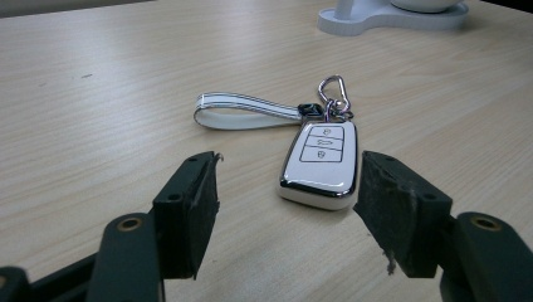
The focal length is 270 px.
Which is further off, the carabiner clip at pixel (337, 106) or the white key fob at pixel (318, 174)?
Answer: the carabiner clip
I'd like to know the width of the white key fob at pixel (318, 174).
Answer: 3.7 cm
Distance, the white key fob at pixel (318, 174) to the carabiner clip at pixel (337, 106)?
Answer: 8.0 cm
